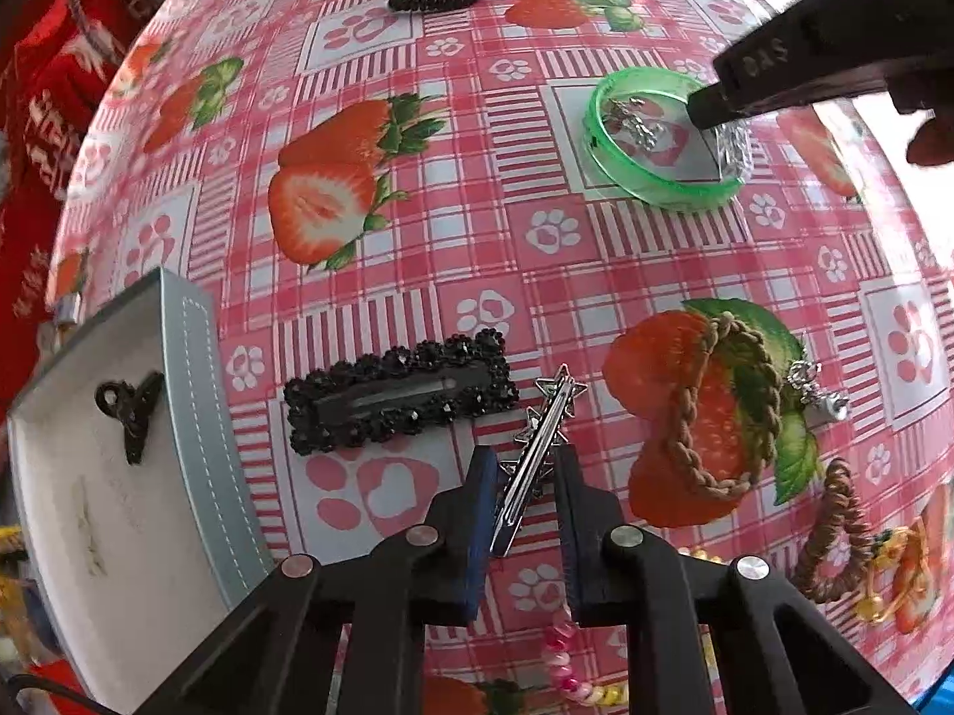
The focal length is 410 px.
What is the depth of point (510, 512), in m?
0.12
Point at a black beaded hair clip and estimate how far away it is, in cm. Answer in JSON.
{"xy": [357, 403], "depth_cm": 12.5}
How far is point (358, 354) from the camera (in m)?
0.14
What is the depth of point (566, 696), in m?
0.11
